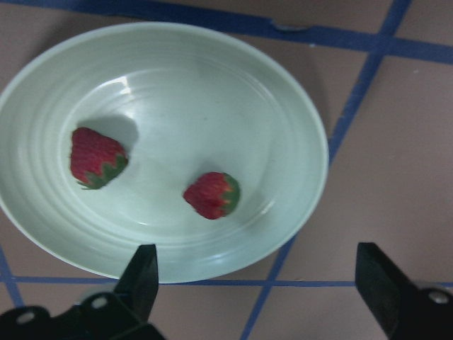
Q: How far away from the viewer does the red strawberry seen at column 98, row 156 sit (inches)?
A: About 7.1 in.
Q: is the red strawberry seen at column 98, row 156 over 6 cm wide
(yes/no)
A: No.
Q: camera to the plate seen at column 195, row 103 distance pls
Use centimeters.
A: About 18.7 cm.
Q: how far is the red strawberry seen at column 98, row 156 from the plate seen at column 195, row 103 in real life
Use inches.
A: About 2.4 in.
